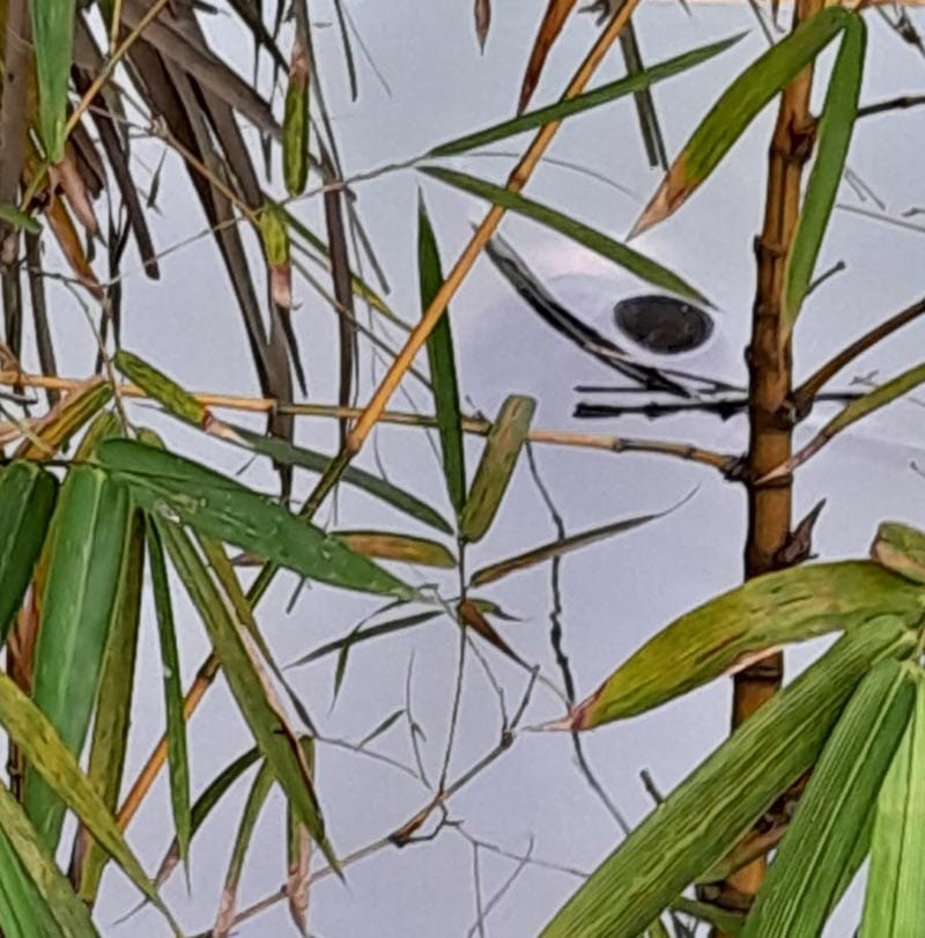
Q: What's the straight distance from point (530, 354) over to point (399, 242)? Measure in meters. Tell me briefly.
A: The distance of point (530, 354) from point (399, 242) is about 0.15 metres.
Q: is the slender green blade at (112, 707) nearer to camera compared to the dark oval shape in water
Answer yes or no.
A: Yes
Q: How far back from the lens is point (530, 354)? Measure in meters. Tell me briefly.
A: Looking through the camera, point (530, 354) is about 1.79 metres away.
Q: Estimate the camera's range to point (399, 242). Measure in meters. Tell me briefly.
A: The camera sees point (399, 242) at a depth of 1.79 metres.
Q: Point (472, 325) — depth? Measure in meters. Tell me briefly.
A: The distance from the camera to point (472, 325) is 1.79 metres.
